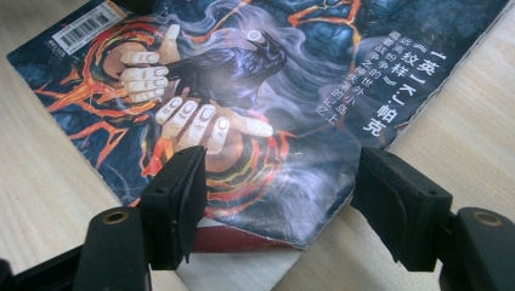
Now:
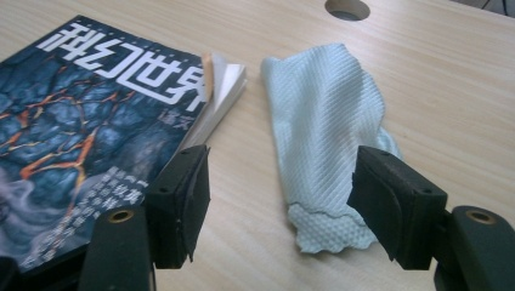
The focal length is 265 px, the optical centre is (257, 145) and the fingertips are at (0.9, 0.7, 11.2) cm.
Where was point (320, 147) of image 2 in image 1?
out of view
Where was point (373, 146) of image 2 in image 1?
out of view
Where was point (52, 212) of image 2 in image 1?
[333, 67]
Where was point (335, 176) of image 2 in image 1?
out of view
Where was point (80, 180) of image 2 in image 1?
[357, 39]
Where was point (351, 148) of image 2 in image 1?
out of view
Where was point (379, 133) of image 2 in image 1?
out of view
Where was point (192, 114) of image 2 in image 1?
out of view
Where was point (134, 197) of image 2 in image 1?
[429, 68]
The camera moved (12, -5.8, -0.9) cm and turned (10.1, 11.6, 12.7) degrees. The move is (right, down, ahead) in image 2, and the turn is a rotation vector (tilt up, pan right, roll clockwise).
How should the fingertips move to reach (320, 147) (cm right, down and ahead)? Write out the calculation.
In image 1: out of view, so can't triangulate
Depth by eye ≈ 16.4 cm
Right of the camera = (x − centre x) × depth ÷ focal length = (320 − 257) × 16.4 ÷ 265 = 3.9 cm
Down from the camera = (y − centre y) × depth ÷ focal length = (147 − 145) × 16.4 ÷ 265 = 0.1 cm
Offset = (right, down, depth) − fingertips = (3.9, 0.1, 16.4) − (0.9, 0.7, 11.2) = (3.0, -0.6, 5.2) cm
Between the fingers? no
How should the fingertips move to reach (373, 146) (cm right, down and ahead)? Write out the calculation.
In image 1: out of view, so can't triangulate
Depth by eye ≈ 17.9 cm
Right of the camera = (x − centre x) × depth ÷ focal length = (373 − 257) × 17.9 ÷ 265 = 7.8 cm
Down from the camera = (y − centre y) × depth ÷ focal length = (146 − 145) × 17.9 ÷ 265 = 0.1 cm
Offset = (right, down, depth) − fingertips = (7.8, 0.1, 17.9) − (0.9, 0.7, 11.2) = (6.9, -0.6, 6.7) cm
Between the fingers? no
